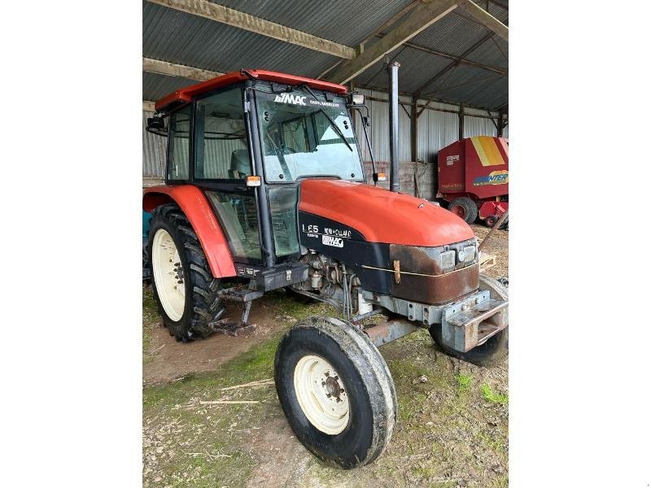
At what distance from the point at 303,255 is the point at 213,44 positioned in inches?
189

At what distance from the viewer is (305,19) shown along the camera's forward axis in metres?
6.44

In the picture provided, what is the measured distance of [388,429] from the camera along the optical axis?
6.23ft

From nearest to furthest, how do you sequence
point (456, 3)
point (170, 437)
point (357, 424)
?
point (357, 424)
point (170, 437)
point (456, 3)

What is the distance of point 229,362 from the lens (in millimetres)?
3256

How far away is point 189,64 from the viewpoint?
6.66m

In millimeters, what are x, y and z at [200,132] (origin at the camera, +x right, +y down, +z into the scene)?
(-986, -877, 3273)

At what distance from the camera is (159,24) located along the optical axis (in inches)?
225

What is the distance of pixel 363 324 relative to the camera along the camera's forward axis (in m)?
3.55

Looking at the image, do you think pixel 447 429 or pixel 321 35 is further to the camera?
pixel 321 35

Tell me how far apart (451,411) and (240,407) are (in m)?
1.30

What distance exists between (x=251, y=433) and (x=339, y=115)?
228 centimetres

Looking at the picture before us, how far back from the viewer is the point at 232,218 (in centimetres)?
318

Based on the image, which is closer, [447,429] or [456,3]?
[447,429]

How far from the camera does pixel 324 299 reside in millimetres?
3027

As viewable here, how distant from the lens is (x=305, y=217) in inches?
114

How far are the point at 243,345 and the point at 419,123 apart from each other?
438 inches

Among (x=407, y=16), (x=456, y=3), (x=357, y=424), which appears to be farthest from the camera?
(x=407, y=16)

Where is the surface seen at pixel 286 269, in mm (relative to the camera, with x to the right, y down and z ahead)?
(-277, 180, 2912)

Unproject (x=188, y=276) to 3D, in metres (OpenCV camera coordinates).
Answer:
(-1.08, 0.26, 3.27)

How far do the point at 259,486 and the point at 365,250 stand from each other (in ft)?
4.48

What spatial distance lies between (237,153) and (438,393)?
2.14 m

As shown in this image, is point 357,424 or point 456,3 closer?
point 357,424
